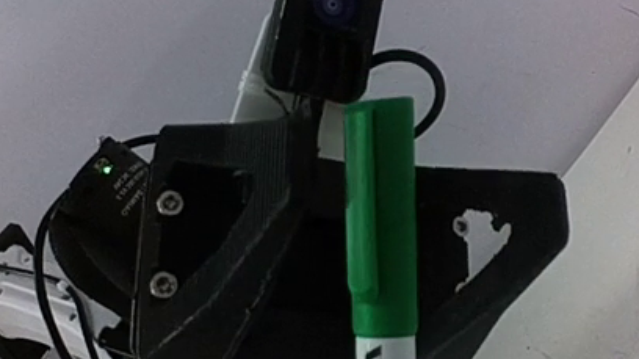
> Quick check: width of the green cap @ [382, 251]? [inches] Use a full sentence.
The green cap @ [382, 251] is approximately 0.4 inches in width.
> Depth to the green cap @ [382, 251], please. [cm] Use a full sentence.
The green cap @ [382, 251] lies at roughly 8.3 centimeters from the camera.
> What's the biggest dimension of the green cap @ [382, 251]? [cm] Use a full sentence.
In the real world, the longest dimension of the green cap @ [382, 251] is about 3.7 centimeters.
